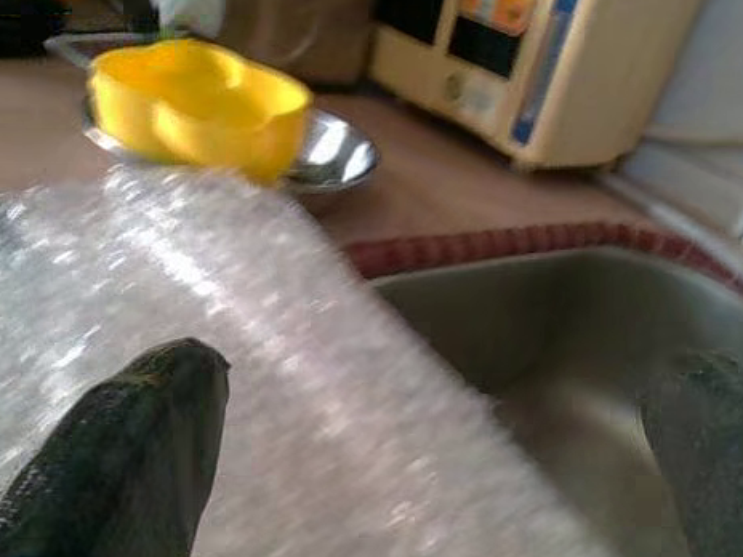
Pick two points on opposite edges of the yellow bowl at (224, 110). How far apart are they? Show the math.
Real size ≈ 10.3 cm
Edges: (90, 83), (302, 126)
Size in pixels = √((302 − 90)² + (126 − 83)²) = 216 px
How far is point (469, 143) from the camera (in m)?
0.55
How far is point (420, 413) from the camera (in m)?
0.20
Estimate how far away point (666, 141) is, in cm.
55.1
